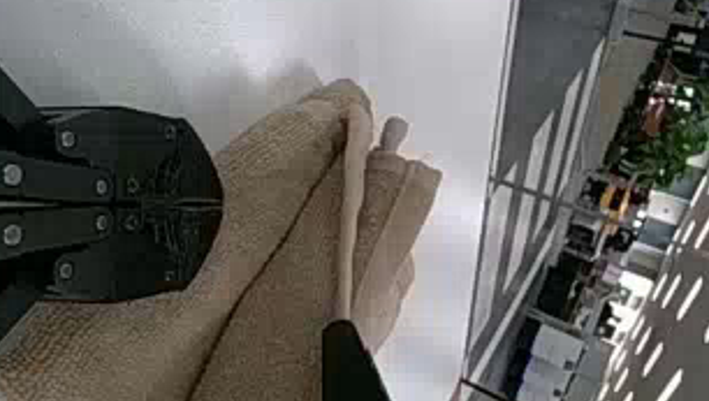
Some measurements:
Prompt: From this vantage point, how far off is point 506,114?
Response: 359 centimeters, roughly.

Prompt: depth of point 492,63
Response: Approximately 46 centimeters.

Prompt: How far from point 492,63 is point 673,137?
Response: roughly 1115 centimeters

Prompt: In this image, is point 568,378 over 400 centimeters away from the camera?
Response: yes

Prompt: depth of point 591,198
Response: 823 centimeters.

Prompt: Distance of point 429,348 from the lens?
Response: It's 63 centimeters away.

